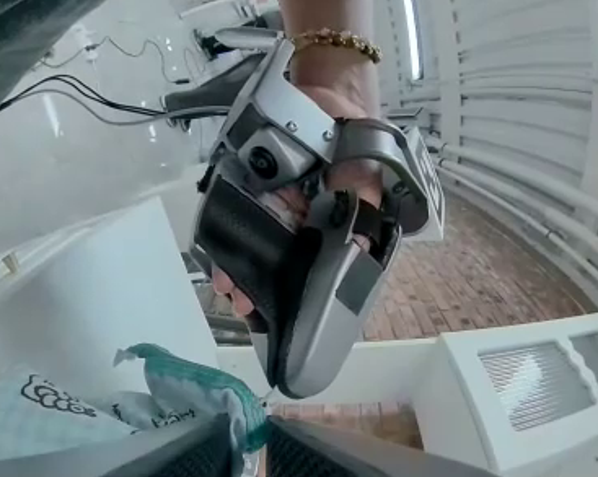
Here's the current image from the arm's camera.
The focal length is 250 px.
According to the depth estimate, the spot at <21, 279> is 147mm from the camera.
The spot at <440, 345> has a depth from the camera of 449mm.
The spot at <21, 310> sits 137mm from the camera.
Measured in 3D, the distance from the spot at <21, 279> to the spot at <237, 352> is 440mm.
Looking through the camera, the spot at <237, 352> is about 496mm away.
